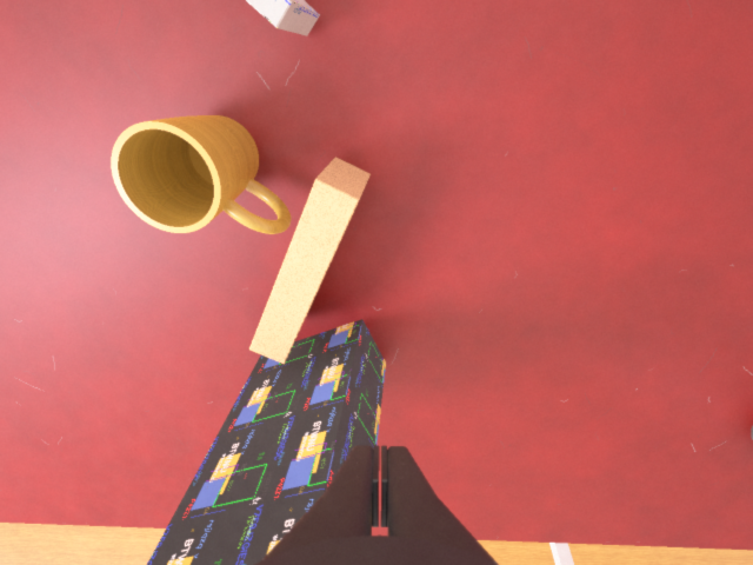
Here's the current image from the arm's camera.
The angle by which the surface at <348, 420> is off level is 90 degrees.
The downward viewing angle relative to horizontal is 62 degrees.
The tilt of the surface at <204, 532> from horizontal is 90 degrees.
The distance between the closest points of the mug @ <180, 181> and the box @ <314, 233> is 0.8 cm.
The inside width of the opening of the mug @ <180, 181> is 6.2 cm.
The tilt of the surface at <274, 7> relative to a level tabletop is 0 degrees.
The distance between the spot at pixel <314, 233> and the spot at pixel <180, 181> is 12.3 cm.
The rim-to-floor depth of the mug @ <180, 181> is 8.1 cm.
